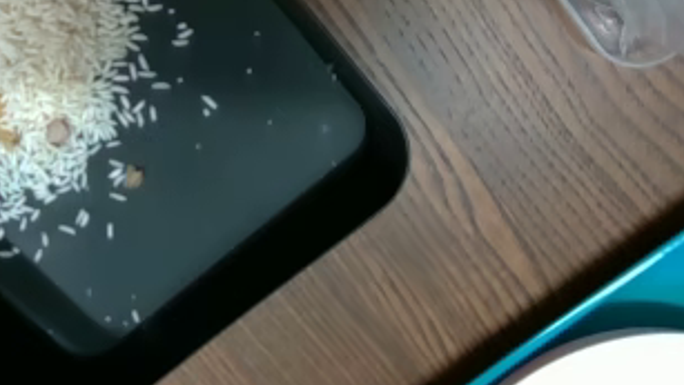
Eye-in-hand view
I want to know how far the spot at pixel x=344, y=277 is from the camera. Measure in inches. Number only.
12.4
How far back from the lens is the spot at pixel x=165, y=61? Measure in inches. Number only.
10.8
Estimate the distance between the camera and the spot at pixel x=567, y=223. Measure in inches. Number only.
12.4
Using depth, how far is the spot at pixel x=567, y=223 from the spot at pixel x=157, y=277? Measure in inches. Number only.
7.0
